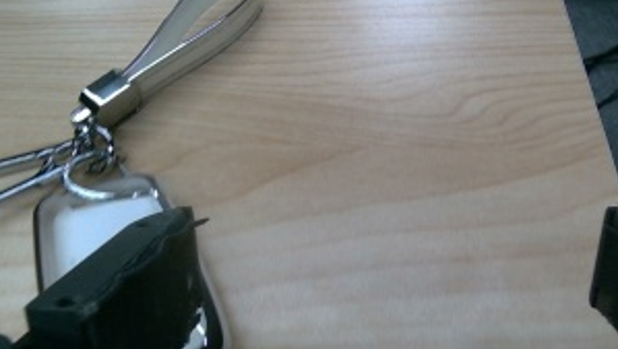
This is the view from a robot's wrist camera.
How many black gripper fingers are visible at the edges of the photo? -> Two black gripper fingers are visible.
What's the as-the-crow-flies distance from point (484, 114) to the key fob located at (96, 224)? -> 5.2 inches
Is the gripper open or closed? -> The gripper is open.
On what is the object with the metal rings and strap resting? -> On a wooden tabletop
